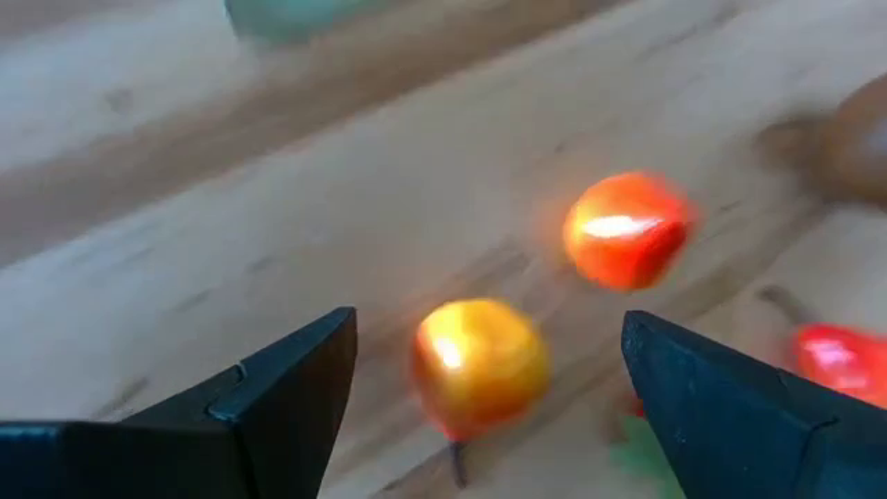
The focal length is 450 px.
the small round orange toy fruit at 629,222 span across: 0.028 metres.
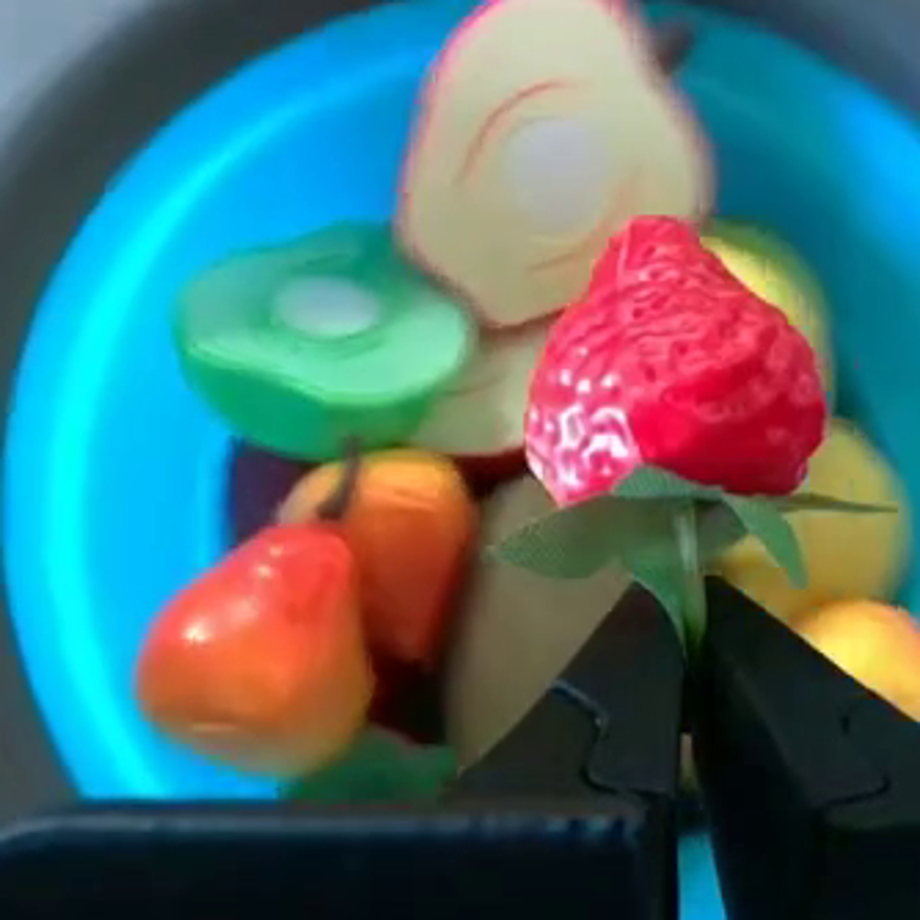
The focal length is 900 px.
the red strawberry at 678,384 span across: 0.032 metres.
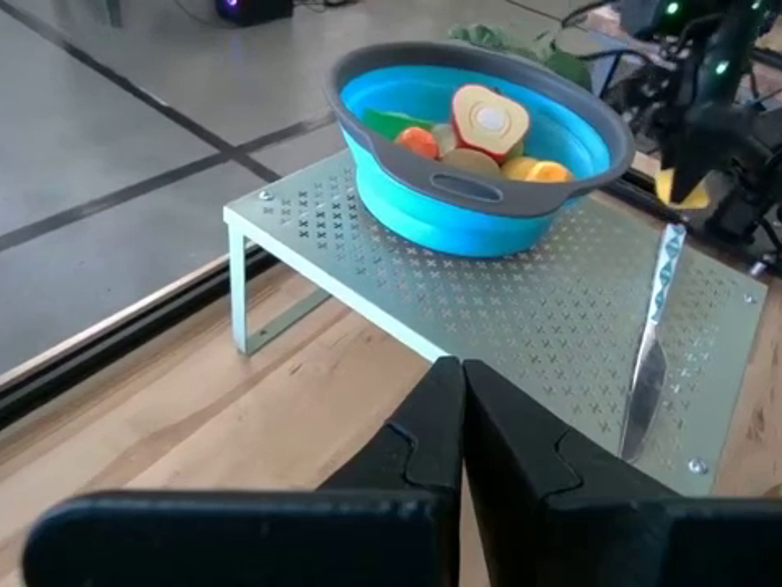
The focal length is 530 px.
the blue bowl span across: 0.146 metres.
